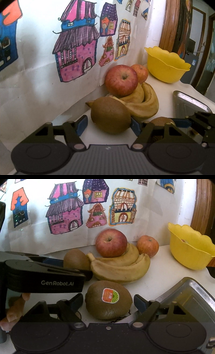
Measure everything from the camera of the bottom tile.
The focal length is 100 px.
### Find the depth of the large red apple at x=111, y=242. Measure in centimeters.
19.9 cm

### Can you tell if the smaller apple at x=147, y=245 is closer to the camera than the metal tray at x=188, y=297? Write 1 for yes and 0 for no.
0

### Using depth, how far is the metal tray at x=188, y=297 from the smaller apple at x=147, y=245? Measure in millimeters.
166 mm

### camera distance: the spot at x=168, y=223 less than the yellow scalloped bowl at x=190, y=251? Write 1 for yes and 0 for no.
0

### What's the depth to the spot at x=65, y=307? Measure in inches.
3.0 in

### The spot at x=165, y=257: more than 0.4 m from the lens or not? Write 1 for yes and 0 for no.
0

